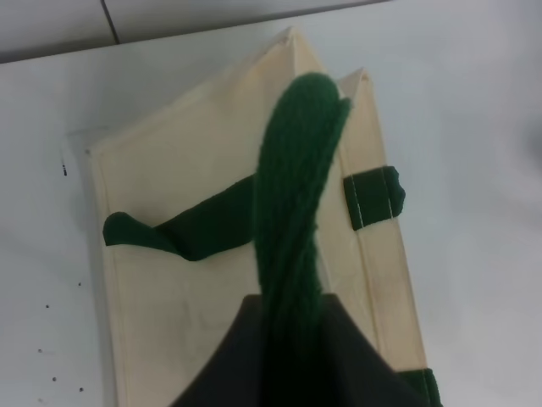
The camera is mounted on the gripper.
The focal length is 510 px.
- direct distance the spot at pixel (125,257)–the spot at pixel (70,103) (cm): 15.4
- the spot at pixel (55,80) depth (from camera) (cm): 48.2
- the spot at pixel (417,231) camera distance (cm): 46.9
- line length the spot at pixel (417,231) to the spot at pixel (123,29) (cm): 33.5
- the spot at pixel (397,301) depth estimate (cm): 44.6
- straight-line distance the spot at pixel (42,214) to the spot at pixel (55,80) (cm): 12.5
